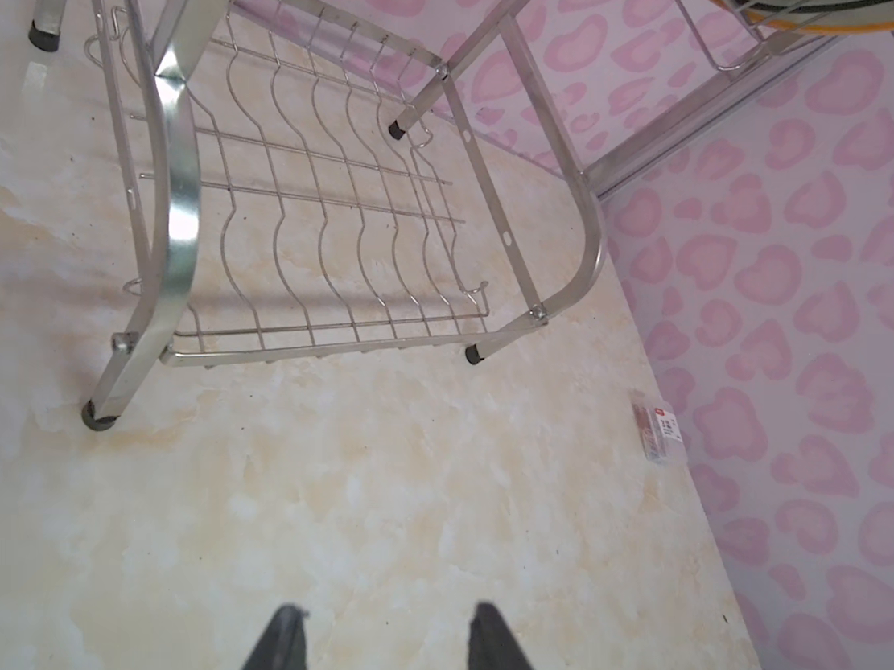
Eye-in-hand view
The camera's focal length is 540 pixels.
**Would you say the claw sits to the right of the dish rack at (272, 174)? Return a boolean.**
True

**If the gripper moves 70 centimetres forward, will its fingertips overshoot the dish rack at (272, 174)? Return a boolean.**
True

